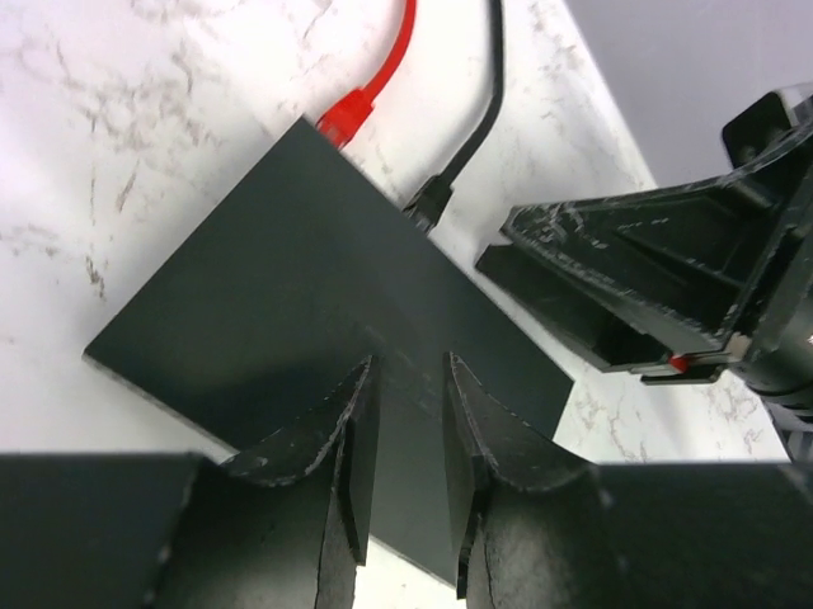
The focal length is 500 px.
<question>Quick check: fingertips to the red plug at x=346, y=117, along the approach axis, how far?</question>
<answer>Approximately 9.1 centimeters.</answer>
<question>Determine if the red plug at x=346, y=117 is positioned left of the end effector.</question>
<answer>Yes.</answer>
